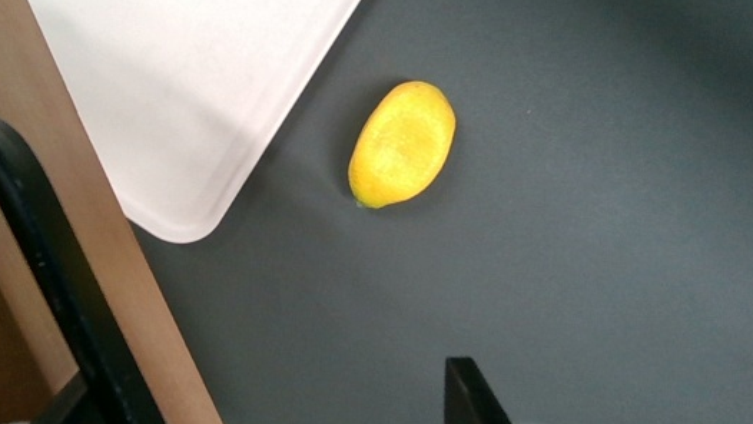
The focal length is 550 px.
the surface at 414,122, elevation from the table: 1.4 in
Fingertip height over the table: 9.2 in
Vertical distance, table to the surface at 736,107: 0.0 in
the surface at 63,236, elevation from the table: 10.3 in
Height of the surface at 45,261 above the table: 10.6 in
